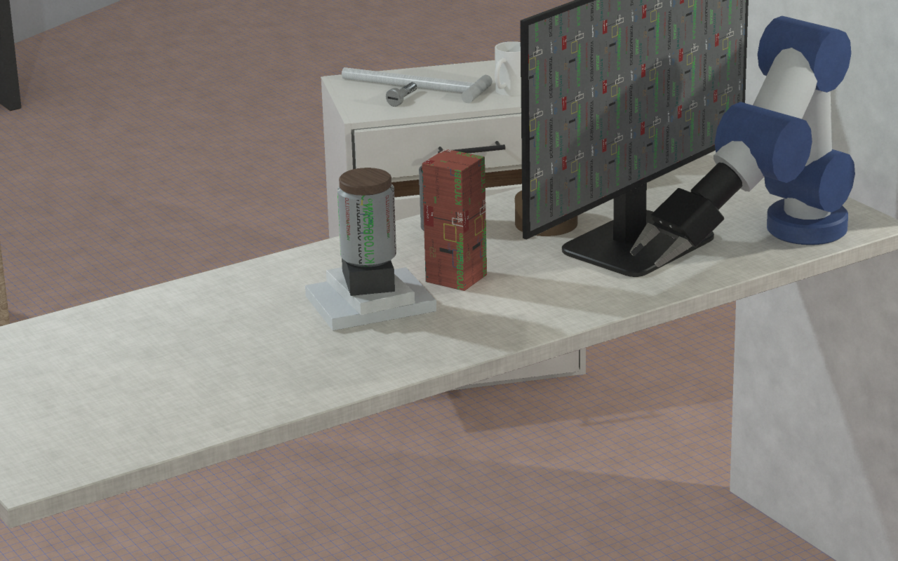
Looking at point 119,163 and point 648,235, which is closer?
point 648,235

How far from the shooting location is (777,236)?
11.912 ft

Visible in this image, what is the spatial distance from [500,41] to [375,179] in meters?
3.770

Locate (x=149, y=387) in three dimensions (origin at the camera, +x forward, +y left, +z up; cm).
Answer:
(320.7, 43.4, -15.5)

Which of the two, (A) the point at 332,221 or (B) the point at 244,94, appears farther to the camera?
(B) the point at 244,94

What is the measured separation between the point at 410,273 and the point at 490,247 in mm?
189

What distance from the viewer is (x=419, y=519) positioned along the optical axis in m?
4.374

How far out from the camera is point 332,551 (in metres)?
4.271

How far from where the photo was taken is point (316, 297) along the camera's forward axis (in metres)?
3.425

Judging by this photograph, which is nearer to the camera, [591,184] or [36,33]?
[591,184]

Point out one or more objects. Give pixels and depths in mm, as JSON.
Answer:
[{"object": "monitor", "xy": [621, 112], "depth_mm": 3489}, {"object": "box", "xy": [454, 219], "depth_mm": 3438}]

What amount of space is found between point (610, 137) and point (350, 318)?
19.92 inches

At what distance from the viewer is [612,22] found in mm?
3407

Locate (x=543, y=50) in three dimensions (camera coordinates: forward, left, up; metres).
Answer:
(3.301, -0.141, 0.343)

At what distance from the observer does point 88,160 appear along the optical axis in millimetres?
6189

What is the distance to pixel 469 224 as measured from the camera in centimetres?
345.1

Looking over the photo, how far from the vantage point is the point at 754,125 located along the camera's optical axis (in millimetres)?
3347

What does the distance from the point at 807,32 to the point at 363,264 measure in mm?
790
